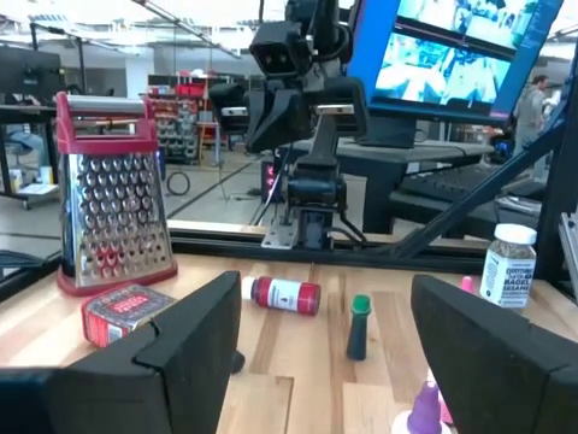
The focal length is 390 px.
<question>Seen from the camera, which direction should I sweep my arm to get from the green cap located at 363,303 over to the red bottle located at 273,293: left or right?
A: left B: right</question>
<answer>A</answer>
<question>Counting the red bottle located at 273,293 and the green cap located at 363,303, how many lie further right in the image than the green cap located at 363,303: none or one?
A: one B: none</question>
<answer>B</answer>
